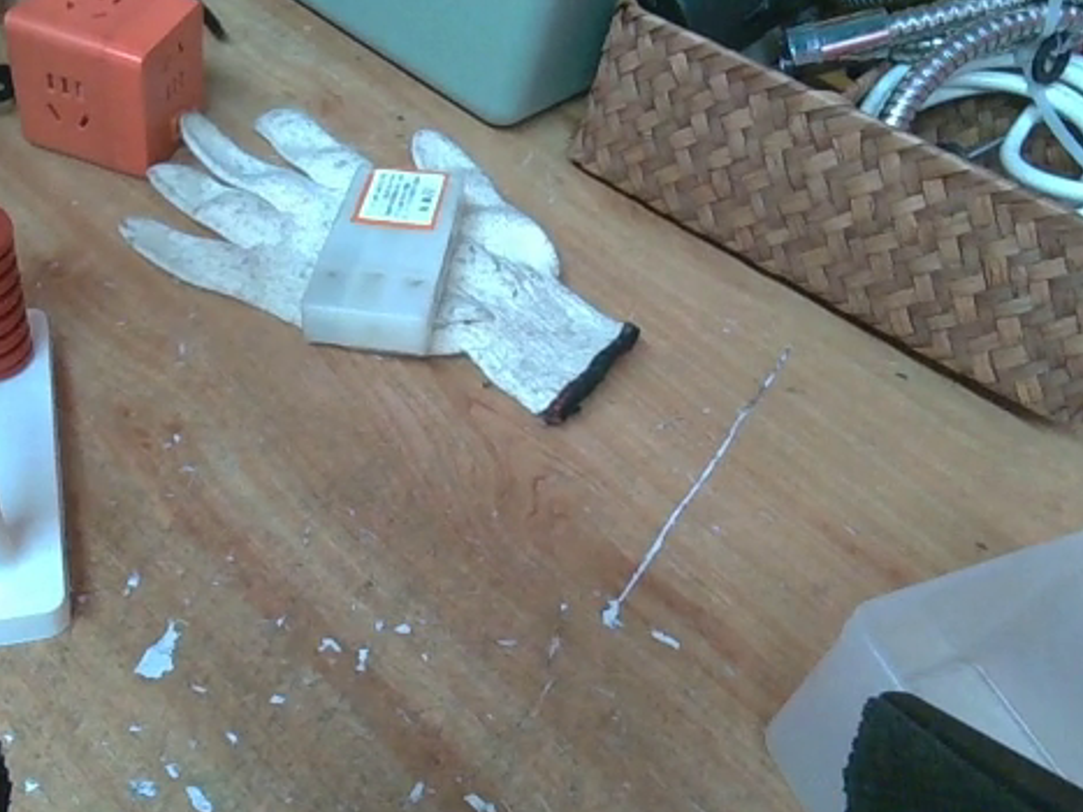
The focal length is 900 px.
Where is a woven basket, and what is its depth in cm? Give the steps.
Pixel: (1030, 300)
Edges: (825, 302), (907, 135)
Span in pixels = √((907 - 825)² + (302 - 135)²) = 186 px
Real span ≈ 7.8 cm
Distance from the camera = focal length × real span / span in pixels = 900 × 7.8 / 186 = 37.7 cm
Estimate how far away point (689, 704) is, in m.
0.280
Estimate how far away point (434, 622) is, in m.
0.282
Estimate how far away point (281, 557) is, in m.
0.287
